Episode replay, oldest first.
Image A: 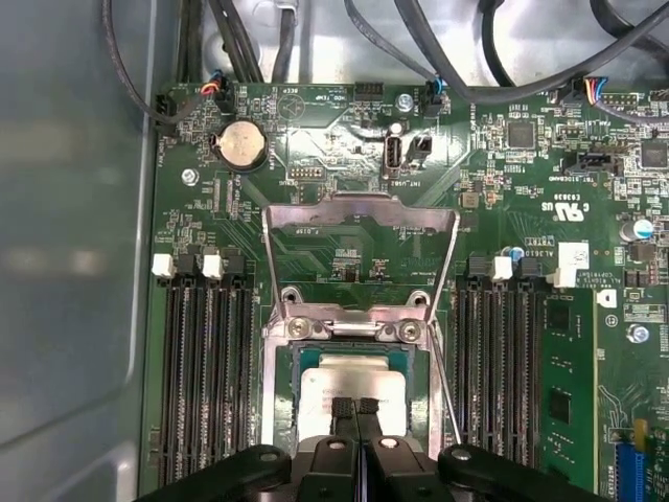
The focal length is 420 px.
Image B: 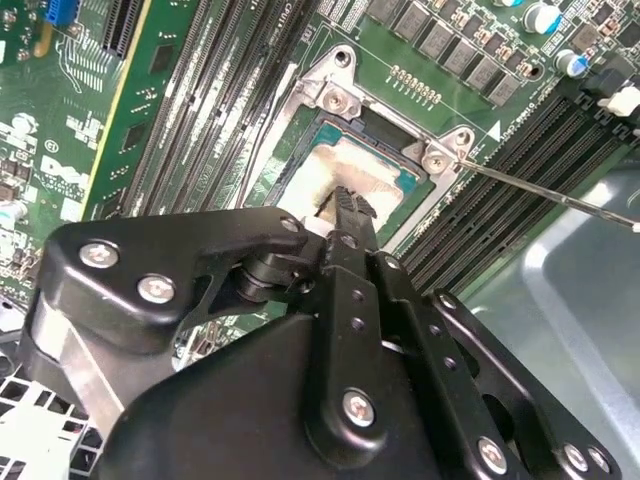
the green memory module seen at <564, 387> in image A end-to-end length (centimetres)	6.7
